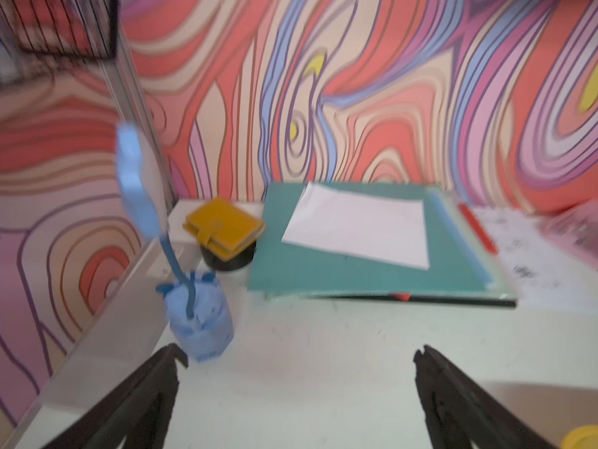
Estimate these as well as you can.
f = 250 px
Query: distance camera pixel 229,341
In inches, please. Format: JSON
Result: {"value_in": 11.9}
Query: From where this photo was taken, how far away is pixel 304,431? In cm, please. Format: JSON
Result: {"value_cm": 24.7}
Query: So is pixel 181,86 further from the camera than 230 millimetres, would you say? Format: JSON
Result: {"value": true}
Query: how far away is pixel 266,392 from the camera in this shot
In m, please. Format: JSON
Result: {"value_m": 0.270}
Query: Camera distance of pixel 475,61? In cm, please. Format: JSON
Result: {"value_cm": 38.5}
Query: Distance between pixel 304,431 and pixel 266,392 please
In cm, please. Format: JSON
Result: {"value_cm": 5.1}
